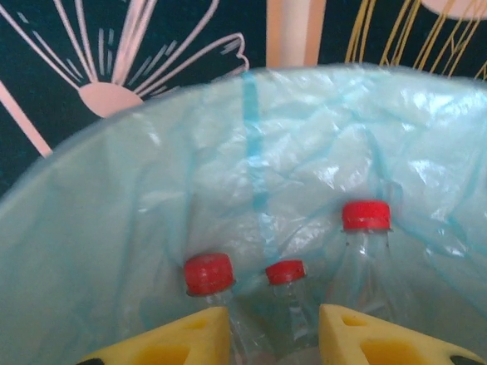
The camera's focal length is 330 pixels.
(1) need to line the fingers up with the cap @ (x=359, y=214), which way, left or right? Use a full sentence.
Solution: Aligning the TCP with the cap @ (x=359, y=214) requires a shift to the right.
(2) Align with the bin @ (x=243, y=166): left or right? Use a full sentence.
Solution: In the photo, the bin @ (x=243, y=166) is found to the left of the gripper.
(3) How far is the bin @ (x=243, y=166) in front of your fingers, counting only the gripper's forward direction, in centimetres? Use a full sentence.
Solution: Along where the gripper points, the separation between its tips and the bin @ (x=243, y=166) is 10.0 cm.
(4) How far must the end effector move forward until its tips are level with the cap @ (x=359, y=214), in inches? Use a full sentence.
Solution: In the pointing direction, the distance still to close between the jaws and the cap @ (x=359, y=214) is 4.0 in.
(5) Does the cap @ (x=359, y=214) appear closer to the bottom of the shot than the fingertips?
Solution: No.
